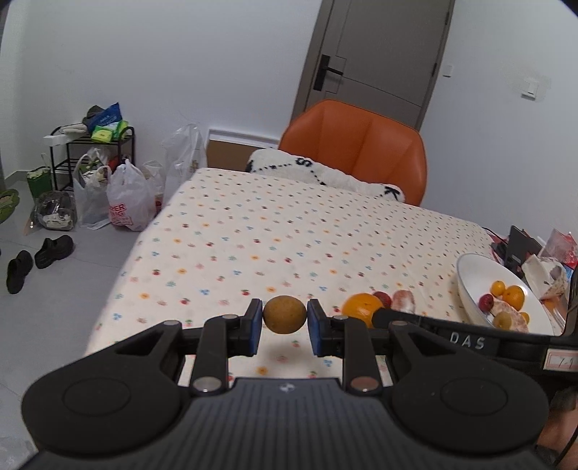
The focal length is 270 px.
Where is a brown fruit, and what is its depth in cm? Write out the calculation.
Pixel: (284, 313)
Edges: (285, 295), (285, 334)
Apparent span = 334 - 295 = 39 px
Actual span ~ 2.2 cm
Depth = focal length * actual span / apparent span = 270 * 2.2 / 39 = 15.2 cm
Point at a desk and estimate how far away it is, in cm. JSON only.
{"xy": [253, 235], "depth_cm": 33.1}
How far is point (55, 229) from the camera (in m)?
1.171
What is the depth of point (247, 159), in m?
1.605
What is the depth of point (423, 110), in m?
1.549
